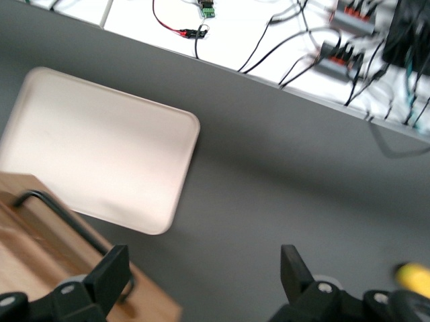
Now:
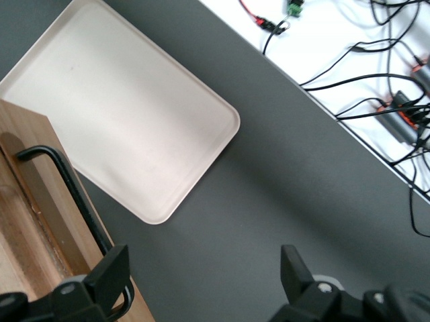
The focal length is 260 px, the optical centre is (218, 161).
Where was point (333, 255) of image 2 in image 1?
[324, 203]
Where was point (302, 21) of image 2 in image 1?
[218, 18]
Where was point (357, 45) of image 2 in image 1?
[272, 18]
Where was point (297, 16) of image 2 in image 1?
[213, 16]
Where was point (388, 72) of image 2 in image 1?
[307, 28]
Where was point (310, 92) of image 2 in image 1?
[248, 74]
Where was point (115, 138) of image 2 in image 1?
[101, 174]
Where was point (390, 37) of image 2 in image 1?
[297, 1]
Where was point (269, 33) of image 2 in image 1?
[194, 40]
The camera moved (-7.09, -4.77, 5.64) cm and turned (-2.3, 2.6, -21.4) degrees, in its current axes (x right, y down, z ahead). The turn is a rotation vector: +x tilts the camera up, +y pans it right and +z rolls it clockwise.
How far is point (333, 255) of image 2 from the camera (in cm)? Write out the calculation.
In image 1: (324, 203)
Lens distortion: small
Without the rotation = (324, 203) rotated by (2.3, -2.6, 21.4) degrees = (290, 225)
Shift in x = 290 − 333 = -43 px
Pixels from centre = 290 − 218 = 72 px
Depth = (focal length × move right − pixels from centre × move ahead) ÷ shift = (260 × (-7.09) − 72 × 5.64) ÷ (-43) = (-1843.4 − 406.08) ÷ (-43) = -2249.48 ÷ (-43) = 52.3 cm
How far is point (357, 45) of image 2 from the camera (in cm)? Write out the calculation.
In image 1: (272, 18)
Lens distortion: small
Without the rotation = (272, 18) rotated by (2.3, -2.6, 21.4) degrees = (312, 34)
Shift in x = 312 − 357 = -45 px
Pixels from centre = 312 − 218 = 94 px
Depth = (focal length × move right − pixels from centre × move ahead) ÷ shift = (260 × (-7.09) − 94 × 5.64) ÷ (-45) = (-1843.4 − 530.16) ÷ (-45) = -2373.56 ÷ (-45) = 52.7 cm
